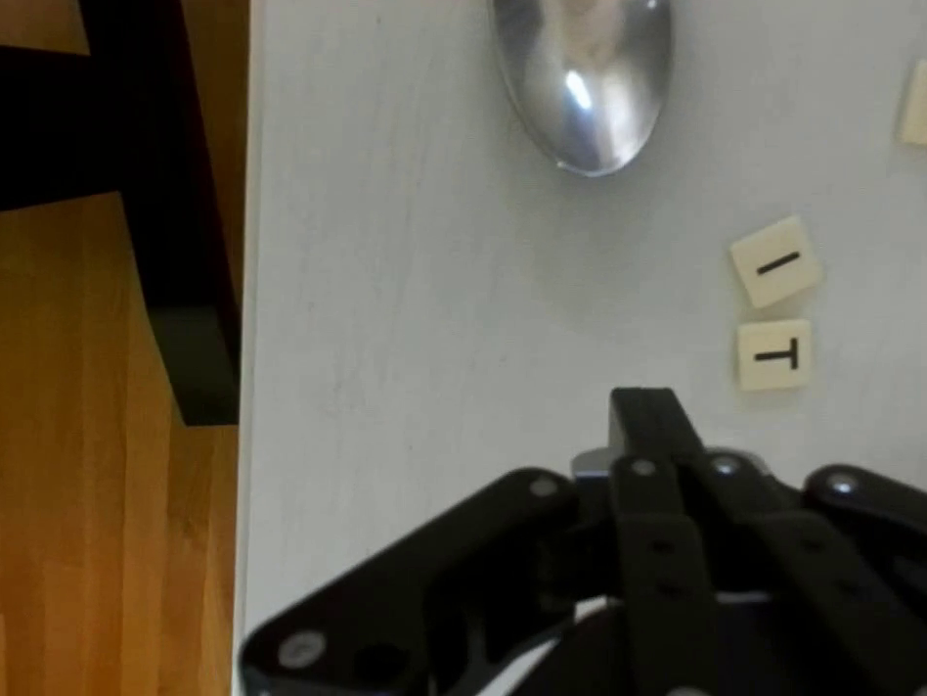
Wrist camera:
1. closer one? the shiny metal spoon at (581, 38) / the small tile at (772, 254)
The closer one is the shiny metal spoon.
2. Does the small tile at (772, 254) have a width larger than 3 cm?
No
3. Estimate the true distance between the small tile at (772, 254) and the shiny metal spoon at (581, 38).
Close to 74 mm.
